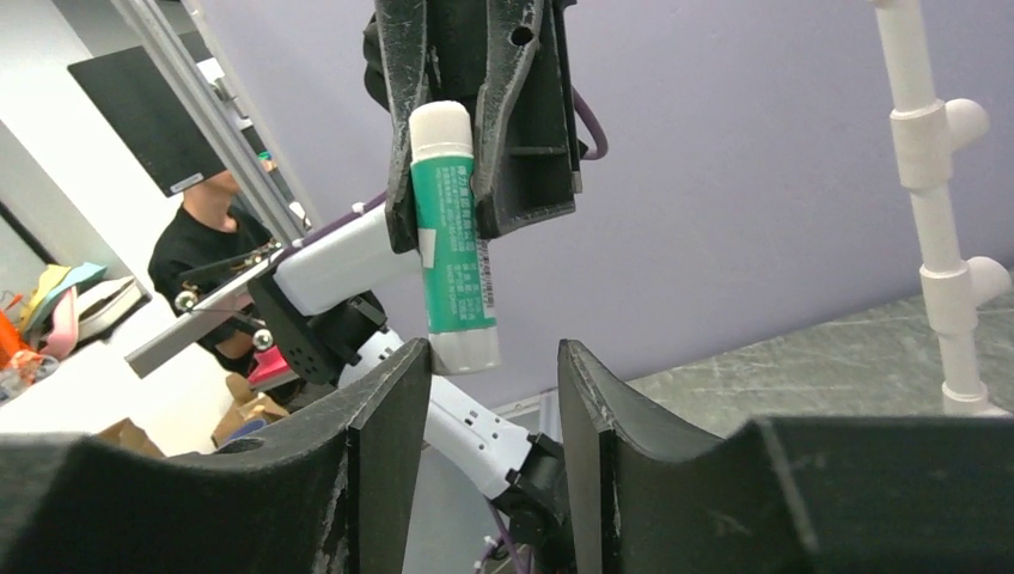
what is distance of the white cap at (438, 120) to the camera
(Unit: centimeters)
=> Estimated at 14.1 centimeters.
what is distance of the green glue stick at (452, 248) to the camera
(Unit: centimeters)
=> Estimated at 13.8 centimeters.
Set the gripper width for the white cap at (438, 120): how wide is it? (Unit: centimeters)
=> Something like 1.7 centimeters.
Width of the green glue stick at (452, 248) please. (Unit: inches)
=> Probably around 0.6 inches.
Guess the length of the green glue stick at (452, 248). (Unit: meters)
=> Approximately 0.075 meters.
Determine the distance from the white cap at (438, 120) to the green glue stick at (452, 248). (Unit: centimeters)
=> I get 3.5 centimeters.
